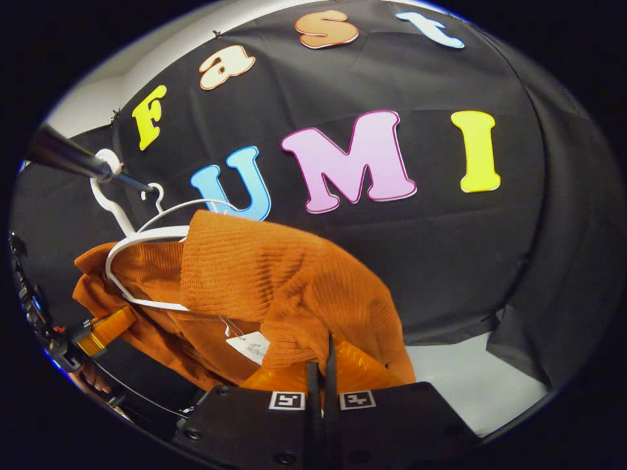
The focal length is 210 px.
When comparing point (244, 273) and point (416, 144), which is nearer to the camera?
point (244, 273)

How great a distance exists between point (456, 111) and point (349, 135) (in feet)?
1.176

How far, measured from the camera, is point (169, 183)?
28.09 inches

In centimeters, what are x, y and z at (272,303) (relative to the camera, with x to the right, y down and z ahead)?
(-2.3, 4.3, 10.8)

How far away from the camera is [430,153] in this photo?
50.1cm

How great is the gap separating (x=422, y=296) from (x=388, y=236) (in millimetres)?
383

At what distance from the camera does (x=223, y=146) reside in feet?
1.984

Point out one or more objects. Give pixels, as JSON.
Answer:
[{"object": "white hanger", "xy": [129, 242]}]

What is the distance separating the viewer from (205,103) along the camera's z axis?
524 millimetres

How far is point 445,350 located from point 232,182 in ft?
5.056

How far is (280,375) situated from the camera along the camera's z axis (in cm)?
8.1

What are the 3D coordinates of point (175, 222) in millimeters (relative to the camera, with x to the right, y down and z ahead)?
(-639, -68, 815)

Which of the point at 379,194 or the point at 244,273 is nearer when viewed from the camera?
the point at 244,273

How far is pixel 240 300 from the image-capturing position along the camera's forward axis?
10.3cm

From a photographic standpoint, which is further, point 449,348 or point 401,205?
point 449,348

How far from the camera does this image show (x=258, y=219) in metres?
0.730

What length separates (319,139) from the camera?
1.807ft

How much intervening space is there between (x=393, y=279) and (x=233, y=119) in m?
0.881
